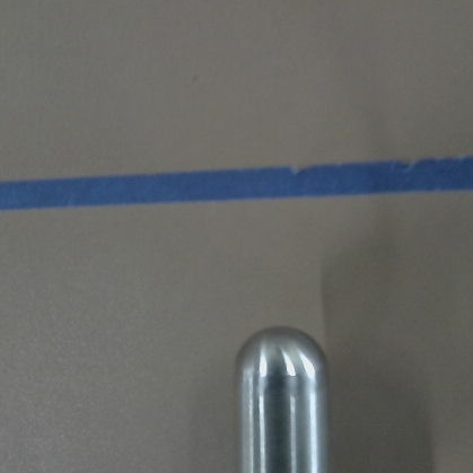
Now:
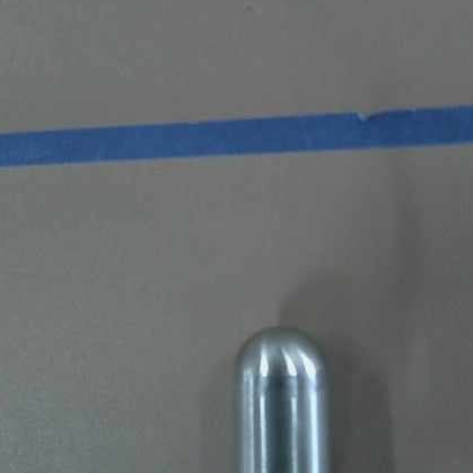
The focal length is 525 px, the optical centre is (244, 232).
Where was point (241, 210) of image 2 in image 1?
[193, 249]
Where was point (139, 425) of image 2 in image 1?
[111, 434]
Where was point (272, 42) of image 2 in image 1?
[217, 104]
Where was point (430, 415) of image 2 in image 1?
[360, 429]
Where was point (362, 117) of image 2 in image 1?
[296, 171]
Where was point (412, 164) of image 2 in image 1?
[339, 211]
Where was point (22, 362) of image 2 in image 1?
[9, 380]
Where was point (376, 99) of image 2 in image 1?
[307, 155]
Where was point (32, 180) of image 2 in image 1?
[14, 222]
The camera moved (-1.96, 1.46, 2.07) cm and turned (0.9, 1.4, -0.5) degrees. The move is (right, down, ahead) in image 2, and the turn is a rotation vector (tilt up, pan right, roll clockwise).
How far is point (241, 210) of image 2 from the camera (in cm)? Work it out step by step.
In image 1: (193, 249)
Lens distortion: small
Corrected for the turn = (193, 249) rotated by (-0.9, -1.4, 0.5) degrees = (180, 257)
Parallax in x = 180 − 241 = -61 px
Pixels from centre = 180 − 244 = -64 px
Depth = (focal length × move right − pixels from centre × move ahead) / parallax = (525 × (-1.96) − (-64) × 2.07) / (-61) = (-1029 − (-132.48)) / (-61) = -896.52 / (-61) = 14.7 cm
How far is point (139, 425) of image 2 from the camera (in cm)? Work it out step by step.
In image 1: (111, 434)
Lens distortion: small
Corrected for the turn = (111, 434) rotated by (-0.9, -1.4, 0.5) degrees = (95, 444)
Parallax in x = 95 − 139 = -44 px
Pixels from centre = 95 − 244 = -149 px
Depth = (focal length × move right − pixels from centre × move ahead) / parallax = (525 × (-1.96) − (-149) × 2.07) / (-44) = (-1029 − (-308.43)) / (-44) = -720.57 / (-44) = 16.4 cm
